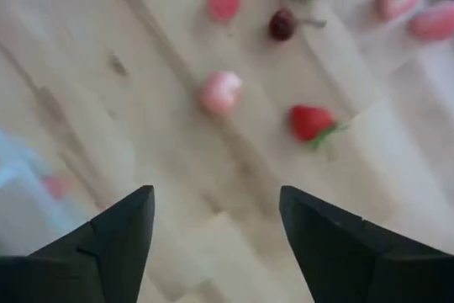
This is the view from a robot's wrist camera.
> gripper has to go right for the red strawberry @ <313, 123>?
Yes
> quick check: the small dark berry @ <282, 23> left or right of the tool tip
The small dark berry @ <282, 23> lies to the gripper's right.
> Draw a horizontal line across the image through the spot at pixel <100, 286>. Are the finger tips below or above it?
In the image, the finger tips are above the spot at pixel <100, 286>.
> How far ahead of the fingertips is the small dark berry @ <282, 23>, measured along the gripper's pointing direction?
Moving straight along its axis, the tool tip reaches the level of the small dark berry @ <282, 23> after 15.7 cm.
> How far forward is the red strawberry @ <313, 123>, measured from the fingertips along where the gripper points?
In the pointing direction, the distance still to close between the jaws and the red strawberry @ <313, 123> is 13.0 cm.
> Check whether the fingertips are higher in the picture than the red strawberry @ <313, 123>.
No.
